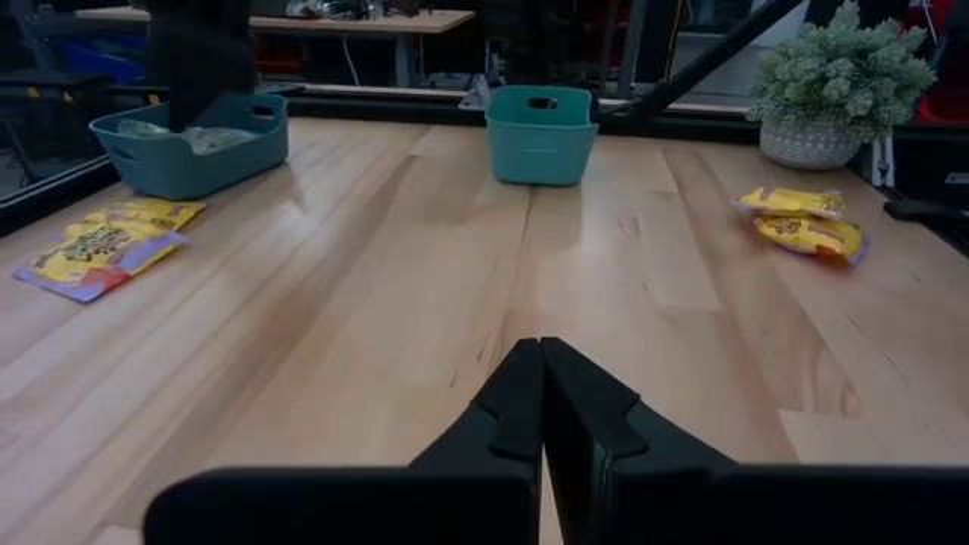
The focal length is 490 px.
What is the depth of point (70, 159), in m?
2.333
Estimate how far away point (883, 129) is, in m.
0.439
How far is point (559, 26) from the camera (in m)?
0.565
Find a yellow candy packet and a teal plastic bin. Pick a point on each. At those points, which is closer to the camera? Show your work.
Yellow candy packet: pixel (109, 250), depth: about 34.4 cm
Teal plastic bin: pixel (542, 130), depth: about 42.8 cm
Depths: 34.4 < 42.8
Closer: yellow candy packet
